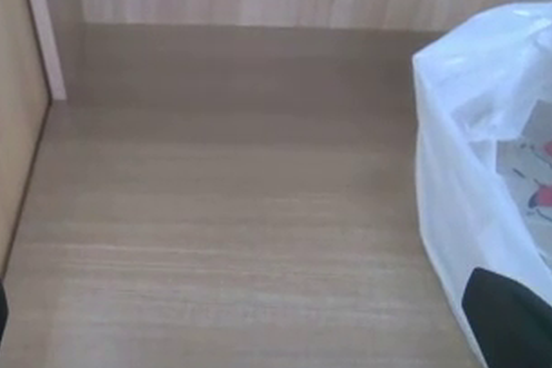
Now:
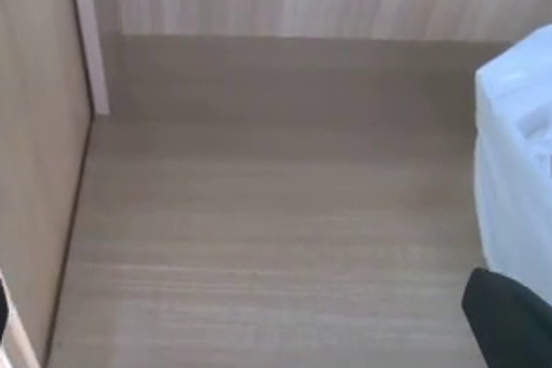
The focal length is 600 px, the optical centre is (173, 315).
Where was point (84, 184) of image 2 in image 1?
[36, 166]
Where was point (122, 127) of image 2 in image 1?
[80, 112]
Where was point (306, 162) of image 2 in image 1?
[257, 146]
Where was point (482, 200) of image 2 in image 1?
[421, 183]
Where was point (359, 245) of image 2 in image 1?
[302, 227]
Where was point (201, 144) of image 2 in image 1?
[155, 128]
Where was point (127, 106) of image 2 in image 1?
[84, 91]
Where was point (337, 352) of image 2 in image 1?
[272, 329]
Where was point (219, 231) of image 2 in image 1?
[166, 212]
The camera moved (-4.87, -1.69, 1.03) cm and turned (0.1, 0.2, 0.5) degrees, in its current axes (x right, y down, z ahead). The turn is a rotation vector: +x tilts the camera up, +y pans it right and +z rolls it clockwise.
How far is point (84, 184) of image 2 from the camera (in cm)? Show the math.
Same point in image 1: (36, 166)
Lens distortion: small
Without the rotation = (36, 166) rotated by (-0.1, -0.2, -0.5) degrees = (33, 168)
Disparity in x = 33 - 84 = -51 px
Pixels from centre = 33 - 173 = -140 px
Depth = (focal length × move right - pixels from centre × move ahead) / disparity = (600 × (-4.87) - (-140) × 1.03) / (-51) = (-2922 - (-144.2)) / (-51) = -2777.8 / (-51) = 54.5 cm
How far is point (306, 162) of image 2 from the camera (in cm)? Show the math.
Same point in image 1: (257, 146)
Lens distortion: small
Without the rotation = (257, 146) rotated by (-0.1, -0.2, -0.5) degrees = (253, 146)
Disparity in x = 253 - 306 = -53 px
Pixels from centre = 253 - 173 = 80 px
Depth = (focal length × move right - pixels from centre × move ahead) / disparity = (600 × (-4.87) - 80 × 1.03) / (-53) = (-2922 - 82.4) / (-53) = -3004.4 / (-53) = 56.7 cm
